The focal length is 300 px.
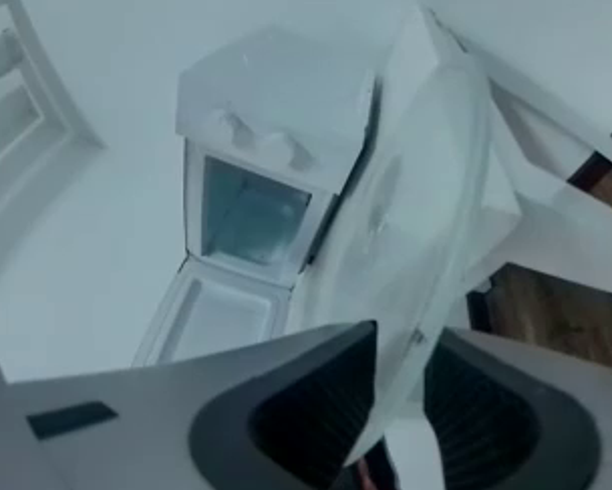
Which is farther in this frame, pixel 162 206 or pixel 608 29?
pixel 162 206

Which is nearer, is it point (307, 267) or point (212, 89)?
point (212, 89)

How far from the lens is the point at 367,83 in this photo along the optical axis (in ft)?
1.585

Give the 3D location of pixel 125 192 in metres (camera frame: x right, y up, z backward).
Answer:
(-0.601, 0.146, -0.996)

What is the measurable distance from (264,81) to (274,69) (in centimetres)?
4.6

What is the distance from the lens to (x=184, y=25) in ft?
2.013

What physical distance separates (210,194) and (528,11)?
0.727 meters

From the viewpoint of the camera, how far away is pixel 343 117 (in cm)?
38.3

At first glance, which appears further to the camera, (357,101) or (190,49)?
(190,49)

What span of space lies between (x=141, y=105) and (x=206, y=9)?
368 mm

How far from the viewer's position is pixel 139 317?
0.815 metres

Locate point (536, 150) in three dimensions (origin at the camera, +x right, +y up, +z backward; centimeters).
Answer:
(60.7, 23.4, -62.5)

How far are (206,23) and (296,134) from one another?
0.490 metres

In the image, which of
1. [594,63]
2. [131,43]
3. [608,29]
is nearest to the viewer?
[608,29]

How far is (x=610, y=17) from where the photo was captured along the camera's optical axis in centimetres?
30.4

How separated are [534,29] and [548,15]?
1.75 inches

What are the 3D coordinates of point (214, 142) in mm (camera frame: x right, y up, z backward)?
(-124, 128, -393)

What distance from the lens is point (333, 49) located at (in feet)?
1.797

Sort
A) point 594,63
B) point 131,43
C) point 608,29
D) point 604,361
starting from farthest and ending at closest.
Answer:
1. point 131,43
2. point 604,361
3. point 594,63
4. point 608,29

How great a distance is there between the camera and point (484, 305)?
43.48 inches

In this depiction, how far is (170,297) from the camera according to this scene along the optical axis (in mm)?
607

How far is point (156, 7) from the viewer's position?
593 millimetres

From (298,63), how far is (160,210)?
28.90 inches
